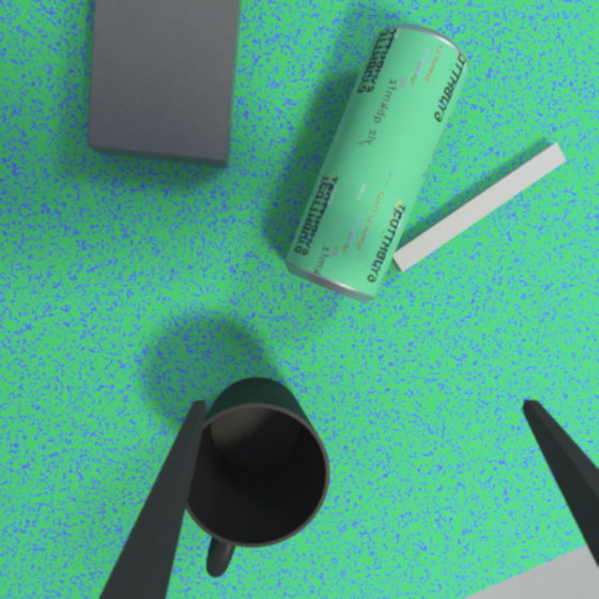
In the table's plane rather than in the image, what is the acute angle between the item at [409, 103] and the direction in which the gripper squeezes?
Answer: 68 degrees
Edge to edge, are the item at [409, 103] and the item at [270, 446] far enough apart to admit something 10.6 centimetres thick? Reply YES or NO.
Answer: NO
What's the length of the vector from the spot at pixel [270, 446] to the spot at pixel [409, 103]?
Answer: 20.6 centimetres
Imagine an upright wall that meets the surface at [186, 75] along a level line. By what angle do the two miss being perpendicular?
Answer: 0 degrees
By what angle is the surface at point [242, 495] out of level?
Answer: 84 degrees
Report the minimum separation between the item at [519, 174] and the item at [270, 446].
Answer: 9.7 centimetres
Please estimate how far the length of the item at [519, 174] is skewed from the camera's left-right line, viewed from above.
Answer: 34 degrees
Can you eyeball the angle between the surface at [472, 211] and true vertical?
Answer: 90 degrees
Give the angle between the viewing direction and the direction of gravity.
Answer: 8 degrees
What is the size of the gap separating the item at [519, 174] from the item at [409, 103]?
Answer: 0.9 centimetres
